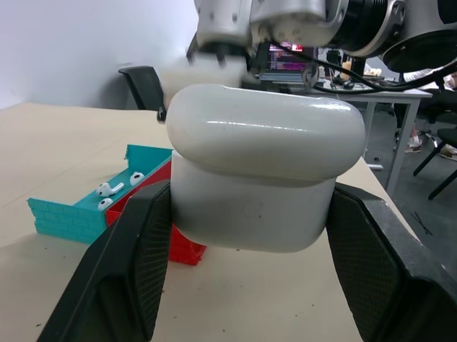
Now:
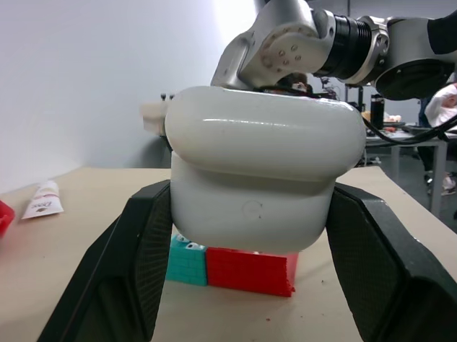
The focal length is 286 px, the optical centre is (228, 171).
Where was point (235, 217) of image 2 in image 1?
moved
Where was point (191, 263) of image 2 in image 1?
[91, 224]
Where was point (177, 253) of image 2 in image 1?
[78, 213]
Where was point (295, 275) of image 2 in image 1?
hidden
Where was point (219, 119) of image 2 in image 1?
moved
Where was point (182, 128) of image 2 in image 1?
moved
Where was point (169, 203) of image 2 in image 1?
on the gripper
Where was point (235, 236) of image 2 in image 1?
moved
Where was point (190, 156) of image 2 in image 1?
moved
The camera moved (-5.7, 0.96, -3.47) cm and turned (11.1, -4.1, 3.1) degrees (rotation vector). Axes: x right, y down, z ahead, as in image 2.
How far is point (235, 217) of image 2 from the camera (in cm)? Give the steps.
Match in image 1: it moved, so can't triangulate
Depth by eye ≈ 8.5 cm
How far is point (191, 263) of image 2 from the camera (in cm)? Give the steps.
Match in image 1: (91, 224)
Lens distortion: small
Corrected for the turn = (91, 224) rotated by (-11.1, 4.1, -3.1) degrees = (113, 289)
Parallax in x = 113 − 191 = -78 px
Pixels from centre = 113 − 228 = -115 px
Depth = (focal length × move right − pixels from centre × move ahead) / parallax = (286 × (-5.7) − (-115) × (-3.47)) / (-78) = (-1630.2 − 399.05) / (-78) = -2029.25 / (-78) = 26.0 cm
